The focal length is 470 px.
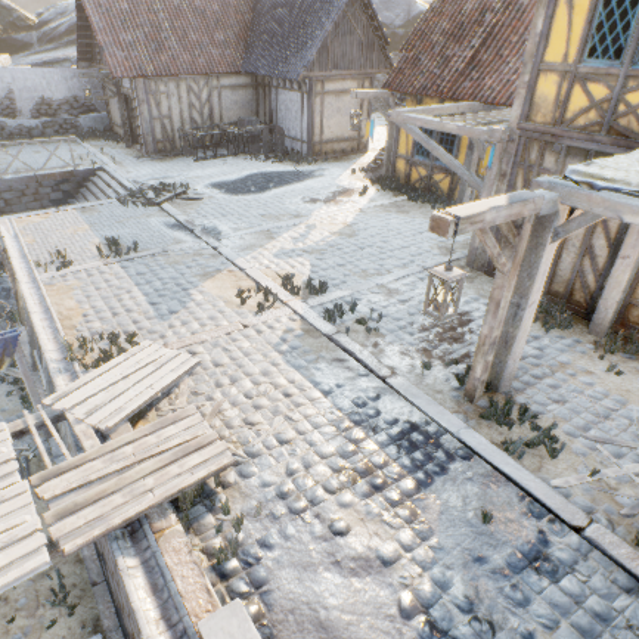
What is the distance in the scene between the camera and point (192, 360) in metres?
7.46

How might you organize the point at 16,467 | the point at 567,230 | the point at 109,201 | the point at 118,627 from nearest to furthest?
the point at 16,467, the point at 567,230, the point at 118,627, the point at 109,201

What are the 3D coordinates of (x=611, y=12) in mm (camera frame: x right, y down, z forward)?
(4345, -4576, 7579)

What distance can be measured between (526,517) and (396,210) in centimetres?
1059

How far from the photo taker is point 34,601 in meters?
7.24

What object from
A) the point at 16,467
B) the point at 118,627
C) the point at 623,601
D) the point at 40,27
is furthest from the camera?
the point at 40,27

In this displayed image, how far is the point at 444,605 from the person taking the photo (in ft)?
14.5

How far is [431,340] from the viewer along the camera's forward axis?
8358 millimetres

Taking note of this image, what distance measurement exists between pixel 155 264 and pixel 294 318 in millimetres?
3949

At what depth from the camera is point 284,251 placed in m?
11.5

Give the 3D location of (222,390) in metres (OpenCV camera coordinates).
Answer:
(-1.48, 1.07, 6.97)

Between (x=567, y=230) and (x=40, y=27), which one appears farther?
(x=40, y=27)

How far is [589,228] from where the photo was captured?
28.3 feet

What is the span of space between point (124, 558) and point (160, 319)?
4.85 metres

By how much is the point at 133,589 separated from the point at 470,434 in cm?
439

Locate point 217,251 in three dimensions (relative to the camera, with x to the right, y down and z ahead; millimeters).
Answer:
(-2486, -1617, 11350)

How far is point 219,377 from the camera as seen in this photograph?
23.7ft

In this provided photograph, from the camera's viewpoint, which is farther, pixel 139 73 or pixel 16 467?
pixel 139 73

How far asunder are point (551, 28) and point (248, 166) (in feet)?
40.5

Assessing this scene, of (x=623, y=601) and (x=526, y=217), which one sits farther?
(x=526, y=217)

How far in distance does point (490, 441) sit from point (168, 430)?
4.19m

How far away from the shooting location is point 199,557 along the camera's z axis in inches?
184

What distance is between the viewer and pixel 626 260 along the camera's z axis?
790cm
